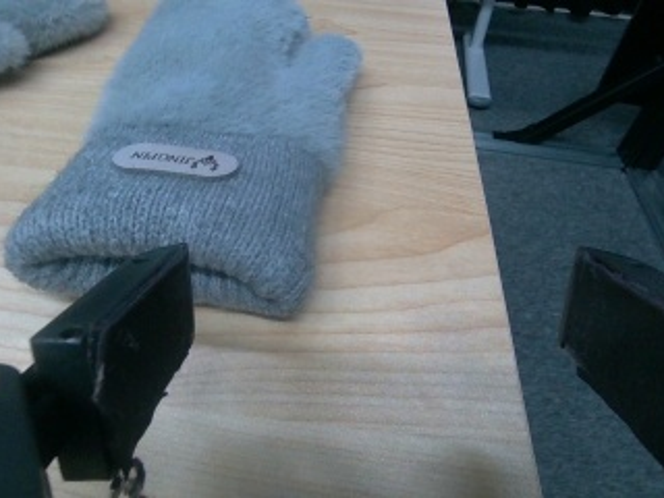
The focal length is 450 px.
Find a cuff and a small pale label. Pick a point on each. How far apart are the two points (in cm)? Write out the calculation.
Cuff: pixel (183, 218), depth ≈ 12.3 cm
Small pale label: pixel (175, 160), depth ≈ 13.6 cm
Difference across the image ≈ 2.0 cm
Depth difference = 13.6 − 12.3 = 1.3 cm
Total distance = √(difference across the image² + depth difference²) = √(2.0² + 1.3²) = 2.4 cm
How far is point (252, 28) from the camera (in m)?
0.214
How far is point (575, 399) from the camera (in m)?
0.788
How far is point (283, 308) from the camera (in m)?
0.132
